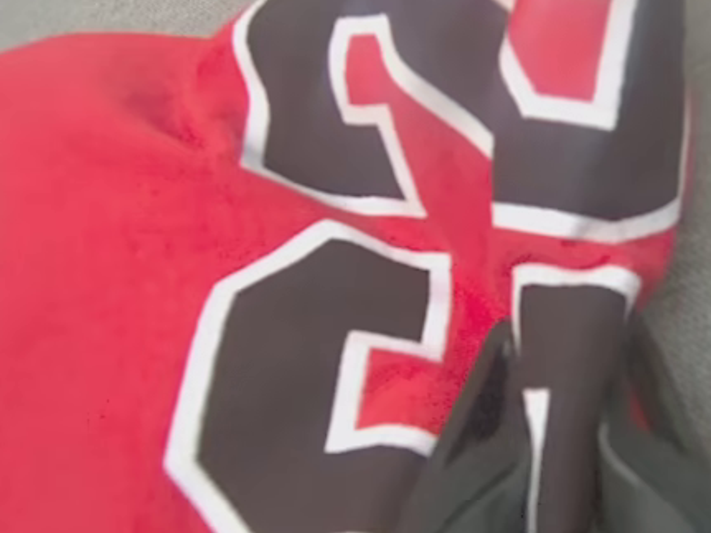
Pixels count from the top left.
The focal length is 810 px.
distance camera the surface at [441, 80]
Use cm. 9.6
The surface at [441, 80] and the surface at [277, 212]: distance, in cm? 3.2
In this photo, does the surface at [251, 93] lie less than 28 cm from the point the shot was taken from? yes
